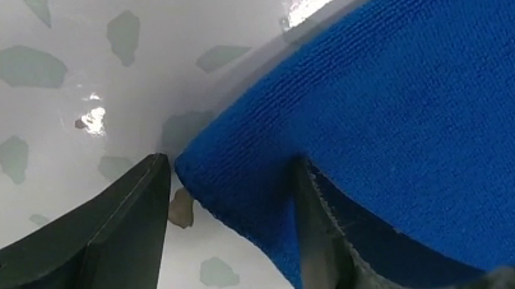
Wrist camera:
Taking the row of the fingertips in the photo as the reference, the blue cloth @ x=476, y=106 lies above it.
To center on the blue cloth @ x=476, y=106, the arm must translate right.
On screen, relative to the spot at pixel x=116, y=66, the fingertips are lower.
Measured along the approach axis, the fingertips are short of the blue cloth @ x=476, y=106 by 1.3 cm.
